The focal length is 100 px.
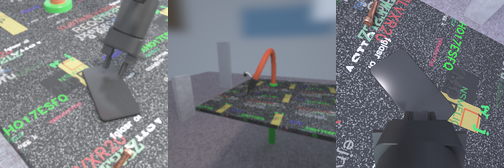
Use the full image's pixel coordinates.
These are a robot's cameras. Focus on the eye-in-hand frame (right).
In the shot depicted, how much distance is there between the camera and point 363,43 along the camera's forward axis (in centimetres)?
18.5

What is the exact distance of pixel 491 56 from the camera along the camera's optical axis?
242 millimetres

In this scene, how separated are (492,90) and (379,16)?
28.8 cm

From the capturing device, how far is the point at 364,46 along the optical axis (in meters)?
0.184

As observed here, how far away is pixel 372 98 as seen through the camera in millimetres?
168

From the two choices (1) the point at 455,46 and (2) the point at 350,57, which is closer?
(2) the point at 350,57

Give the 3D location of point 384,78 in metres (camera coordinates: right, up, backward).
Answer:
(-0.061, 0.009, -0.171)

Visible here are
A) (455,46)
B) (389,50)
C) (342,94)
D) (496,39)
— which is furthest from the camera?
(496,39)

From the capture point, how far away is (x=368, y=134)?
15.6 centimetres

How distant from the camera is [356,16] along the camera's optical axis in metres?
0.192

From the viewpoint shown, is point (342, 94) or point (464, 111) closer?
point (342, 94)

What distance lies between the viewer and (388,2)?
21.4cm

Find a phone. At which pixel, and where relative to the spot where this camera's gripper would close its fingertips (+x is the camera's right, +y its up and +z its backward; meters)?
[410,87], offset (-0.016, 0.044, -0.018)

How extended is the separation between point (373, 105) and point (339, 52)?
110 millimetres

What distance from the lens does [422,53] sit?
0.673ft

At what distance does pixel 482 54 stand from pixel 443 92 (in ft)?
0.458

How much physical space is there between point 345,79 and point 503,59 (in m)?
0.345

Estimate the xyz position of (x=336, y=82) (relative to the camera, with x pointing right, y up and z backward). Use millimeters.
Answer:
(-135, 2, -162)

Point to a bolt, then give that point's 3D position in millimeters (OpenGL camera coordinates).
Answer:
[371, 14], at (-91, 130, -187)
